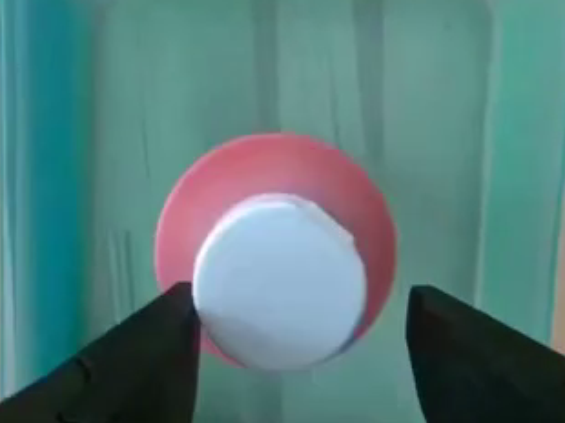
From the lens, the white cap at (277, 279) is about 9.3 centimetres away.
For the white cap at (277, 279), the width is 2.7 centimetres.
